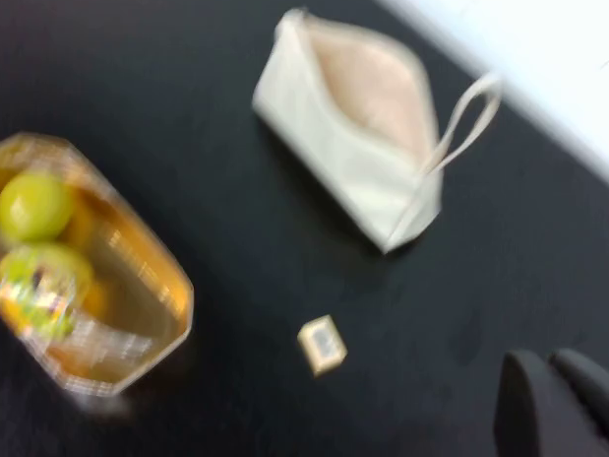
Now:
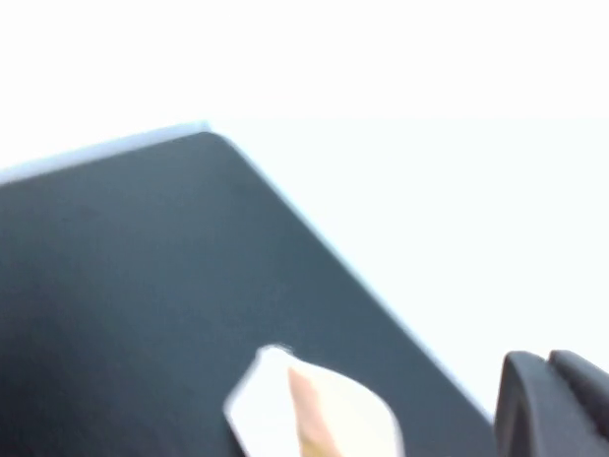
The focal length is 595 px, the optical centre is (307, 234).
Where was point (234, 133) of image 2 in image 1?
out of view
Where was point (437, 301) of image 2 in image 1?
out of view
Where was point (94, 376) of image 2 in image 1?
[106, 59]
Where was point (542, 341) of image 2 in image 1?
out of view
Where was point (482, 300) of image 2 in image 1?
out of view
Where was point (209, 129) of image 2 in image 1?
out of view
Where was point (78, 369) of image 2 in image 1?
[88, 53]
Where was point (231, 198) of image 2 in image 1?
out of view
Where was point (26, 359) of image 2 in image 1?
[35, 44]
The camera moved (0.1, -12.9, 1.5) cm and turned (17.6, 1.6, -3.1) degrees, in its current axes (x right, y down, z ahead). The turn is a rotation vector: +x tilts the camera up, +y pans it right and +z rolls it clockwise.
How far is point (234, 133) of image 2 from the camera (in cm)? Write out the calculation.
Same point in image 1: out of view, so can't triangulate
Depth: about 86.4 cm
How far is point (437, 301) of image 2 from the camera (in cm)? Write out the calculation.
Same point in image 1: out of view, so can't triangulate
Depth: about 66.8 cm
